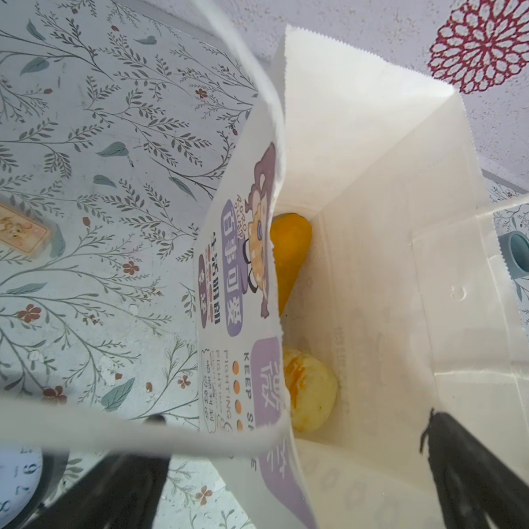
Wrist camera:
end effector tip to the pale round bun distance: 16.2 cm
